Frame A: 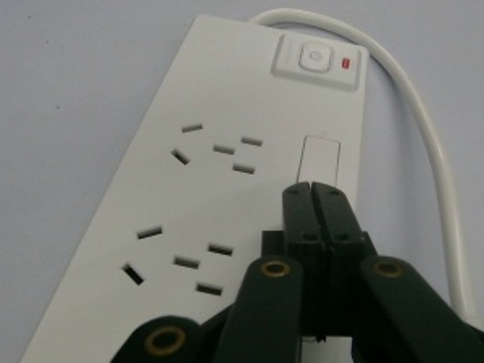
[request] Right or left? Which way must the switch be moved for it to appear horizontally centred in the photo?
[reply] left
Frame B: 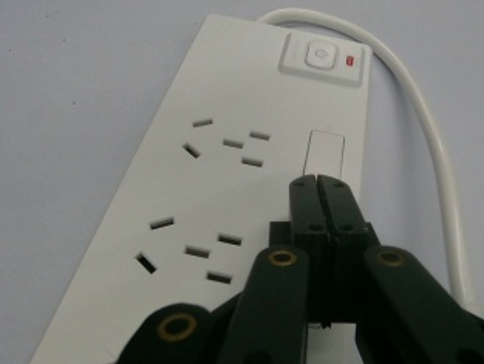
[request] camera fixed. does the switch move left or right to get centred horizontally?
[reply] left
